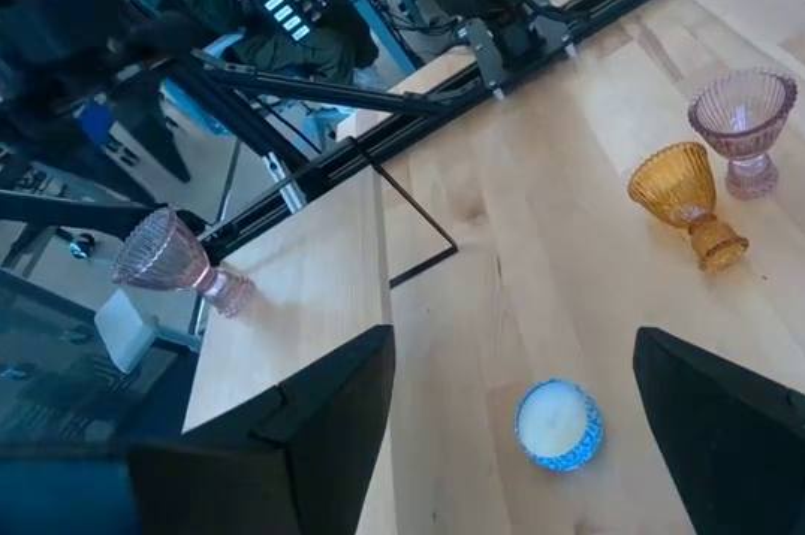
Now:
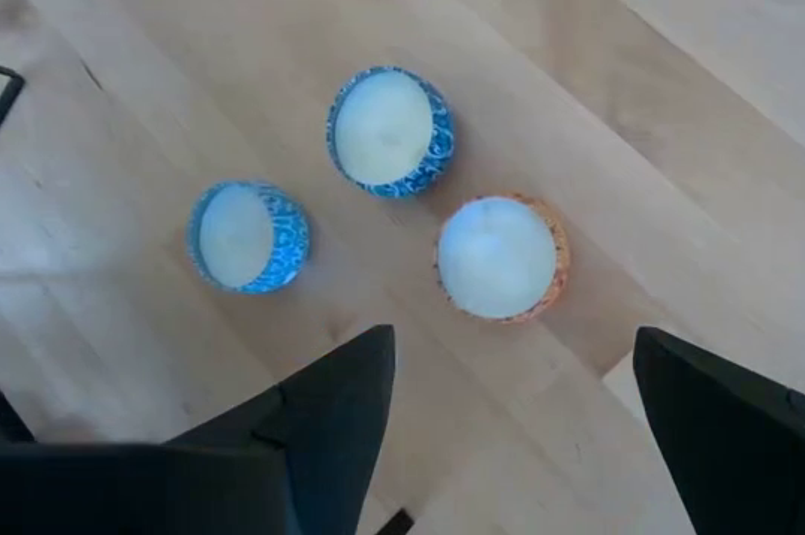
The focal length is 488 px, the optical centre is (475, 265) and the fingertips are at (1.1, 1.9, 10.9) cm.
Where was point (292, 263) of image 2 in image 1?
[580, 460]
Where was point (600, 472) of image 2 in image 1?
out of view
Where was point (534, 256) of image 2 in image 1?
out of view
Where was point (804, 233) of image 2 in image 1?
out of view
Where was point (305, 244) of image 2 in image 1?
[595, 451]
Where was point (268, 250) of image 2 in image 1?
[573, 443]
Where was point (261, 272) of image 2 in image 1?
[559, 455]
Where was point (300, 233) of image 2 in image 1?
[596, 442]
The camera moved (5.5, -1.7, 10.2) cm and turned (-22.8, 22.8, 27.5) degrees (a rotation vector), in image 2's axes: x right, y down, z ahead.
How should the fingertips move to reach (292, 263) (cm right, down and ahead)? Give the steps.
Match in image 1: (580, 460)
Lens distortion: small
Corrected for the turn = (580, 460) rotated by (22.8, -22.8, -27.5) degrees = (415, 240)
Disparity in x = 415 - 292 = 123 px
Pixels from centre = 415 - 475 = -60 px
Depth = (focal length · move right - pixels from centre · move ahead) / disparity = (488 · 5.5 - (-60) · 10.2) / 123 = (2684 - (-612)) / 123 = 3296 / 123 = 26.8 cm
Right of the camera = (x - centre x) · depth / focal length = (292 - 475) · 26.8 / 488 = -10.1 cm
Down from the camera = (y - centre y) · depth / focal length = (263 - 265) · 26.8 / 488 = -0.1 cm
From the fingertips = (right, down, depth) - fingertips = (-10.1, -0.1, 26.8) - (1.1, 1.9, 10.9) = (-11.2, -2.0, 15.9) cm
Is that point where the fingertips would close? no
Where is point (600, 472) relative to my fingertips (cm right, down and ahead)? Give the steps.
Match in image 1: out of view, so can't triangulate
Estimated depth ≈ 24.3 cm
Right of the camera = (x - centre x) · depth / focal length = (600 - 475) · 24.3 / 488 = 6.2 cm
Down from the camera = (y - centre y) · depth / focal length = (472 - 265) · 24.3 / 488 = 10.3 cm
From the fingertips = (right, down, depth) - fingertips = (6.2, 10.3, 24.3) - (1.1, 1.9, 10.9) = (5.1, 8.4, 13.4) cm
Is that point where the fingertips would close? no
